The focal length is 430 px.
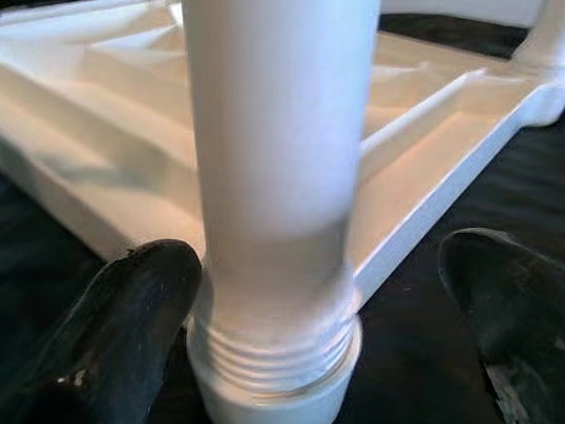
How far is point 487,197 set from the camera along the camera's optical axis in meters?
0.217

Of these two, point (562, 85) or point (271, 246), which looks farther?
point (562, 85)

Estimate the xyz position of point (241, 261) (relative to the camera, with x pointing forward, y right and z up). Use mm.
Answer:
(88, -9, -10)

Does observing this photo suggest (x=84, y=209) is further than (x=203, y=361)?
Yes

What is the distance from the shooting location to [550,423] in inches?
2.65

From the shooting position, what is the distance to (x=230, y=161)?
76 millimetres

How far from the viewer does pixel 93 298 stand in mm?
66

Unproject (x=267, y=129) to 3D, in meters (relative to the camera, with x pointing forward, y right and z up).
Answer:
(0.072, -0.003, 0.014)

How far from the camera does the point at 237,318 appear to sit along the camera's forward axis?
3.68 inches

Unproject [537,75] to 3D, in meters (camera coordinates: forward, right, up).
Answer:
(0.284, 0.173, 0.093)

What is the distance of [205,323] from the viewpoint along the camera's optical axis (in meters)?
0.099

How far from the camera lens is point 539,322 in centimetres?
6.8

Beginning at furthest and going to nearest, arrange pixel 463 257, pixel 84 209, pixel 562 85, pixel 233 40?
pixel 562 85
pixel 84 209
pixel 463 257
pixel 233 40

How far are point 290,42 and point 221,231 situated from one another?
0.040 meters

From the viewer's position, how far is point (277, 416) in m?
0.098

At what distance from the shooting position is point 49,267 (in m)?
0.166

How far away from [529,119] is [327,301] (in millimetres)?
260

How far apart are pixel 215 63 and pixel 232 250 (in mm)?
37

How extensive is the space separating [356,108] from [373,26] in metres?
0.014

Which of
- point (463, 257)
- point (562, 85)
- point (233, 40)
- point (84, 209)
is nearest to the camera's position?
point (233, 40)

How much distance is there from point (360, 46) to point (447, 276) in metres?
0.055

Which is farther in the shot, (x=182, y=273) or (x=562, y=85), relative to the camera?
(x=562, y=85)

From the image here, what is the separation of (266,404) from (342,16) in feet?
0.268
